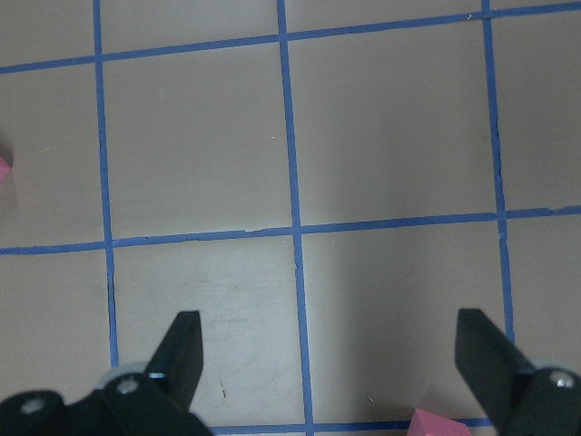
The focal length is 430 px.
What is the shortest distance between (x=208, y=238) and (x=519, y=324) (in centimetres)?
38.0

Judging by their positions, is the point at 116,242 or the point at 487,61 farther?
the point at 116,242

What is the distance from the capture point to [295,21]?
51.9 centimetres

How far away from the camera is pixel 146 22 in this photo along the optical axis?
0.535m

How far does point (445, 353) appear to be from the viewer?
494mm

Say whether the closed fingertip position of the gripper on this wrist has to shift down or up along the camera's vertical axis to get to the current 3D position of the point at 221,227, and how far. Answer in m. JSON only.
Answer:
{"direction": "up", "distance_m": 0.026}

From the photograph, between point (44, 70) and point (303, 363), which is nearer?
point (303, 363)

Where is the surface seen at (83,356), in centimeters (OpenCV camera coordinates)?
(-27.0, 17.5, 53.1)

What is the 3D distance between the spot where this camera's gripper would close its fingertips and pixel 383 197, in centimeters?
36.2

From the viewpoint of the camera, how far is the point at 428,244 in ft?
1.636

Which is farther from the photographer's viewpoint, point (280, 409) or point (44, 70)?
point (44, 70)

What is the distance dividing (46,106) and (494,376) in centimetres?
59.9

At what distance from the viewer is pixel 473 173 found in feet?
1.629

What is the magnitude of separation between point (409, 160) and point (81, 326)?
1.491 feet

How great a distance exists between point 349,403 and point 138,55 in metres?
0.500

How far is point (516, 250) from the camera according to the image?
1.609ft

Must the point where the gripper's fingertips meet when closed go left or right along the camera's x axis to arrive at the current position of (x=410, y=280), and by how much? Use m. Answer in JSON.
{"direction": "right", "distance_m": 0.121}

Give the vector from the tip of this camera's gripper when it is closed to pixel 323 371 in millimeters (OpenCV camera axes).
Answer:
(19, 146, 346)

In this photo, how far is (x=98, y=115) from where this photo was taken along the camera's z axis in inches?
21.16

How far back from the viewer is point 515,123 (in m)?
0.494

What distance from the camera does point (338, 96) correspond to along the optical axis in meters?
0.512

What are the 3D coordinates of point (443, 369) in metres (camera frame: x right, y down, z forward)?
(0.169, 0.177, 0.494)

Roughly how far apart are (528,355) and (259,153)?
0.393m

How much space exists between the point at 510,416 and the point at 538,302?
47.5 cm

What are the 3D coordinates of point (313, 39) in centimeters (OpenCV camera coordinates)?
(1.9, -21.6, 51.7)
